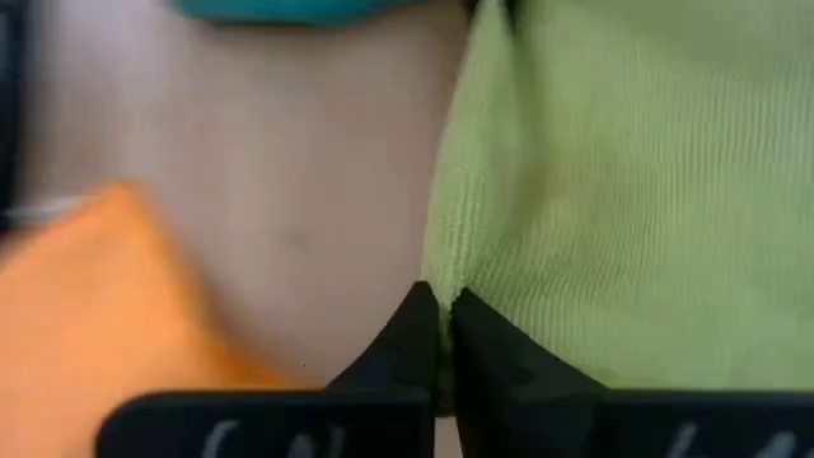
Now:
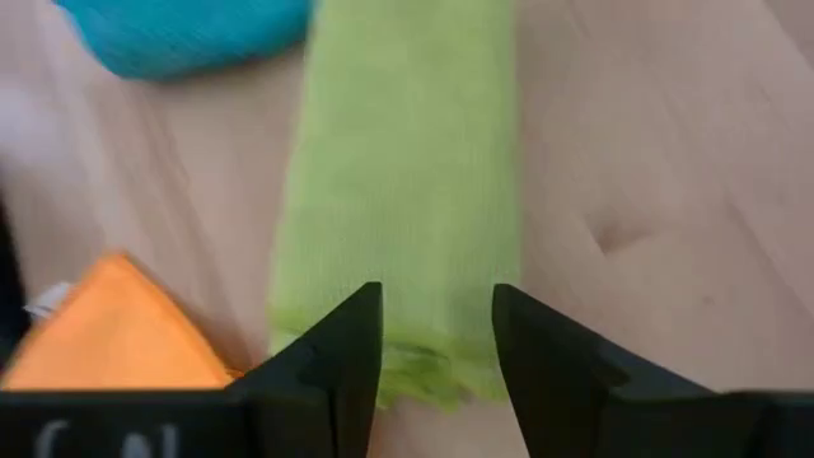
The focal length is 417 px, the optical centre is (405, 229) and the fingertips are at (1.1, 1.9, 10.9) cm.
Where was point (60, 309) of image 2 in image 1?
[50, 224]
